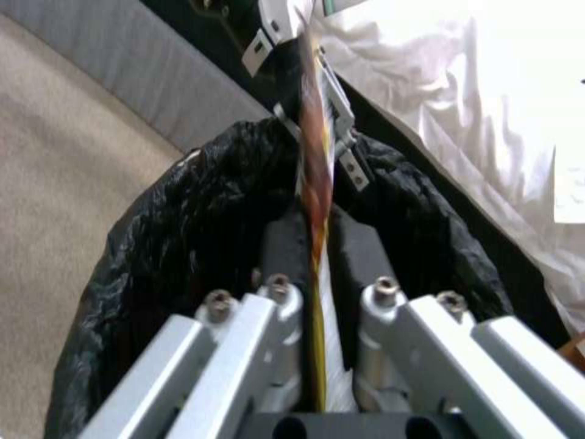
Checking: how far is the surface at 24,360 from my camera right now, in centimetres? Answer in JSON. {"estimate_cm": 32.4}
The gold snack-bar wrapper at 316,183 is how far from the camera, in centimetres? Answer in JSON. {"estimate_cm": 12.9}
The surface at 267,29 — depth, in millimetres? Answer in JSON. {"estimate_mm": 197}
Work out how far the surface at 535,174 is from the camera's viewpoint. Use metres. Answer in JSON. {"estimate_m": 0.595}
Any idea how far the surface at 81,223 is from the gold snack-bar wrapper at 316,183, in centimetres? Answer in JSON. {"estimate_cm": 47.8}
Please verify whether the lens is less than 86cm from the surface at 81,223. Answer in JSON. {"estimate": true}
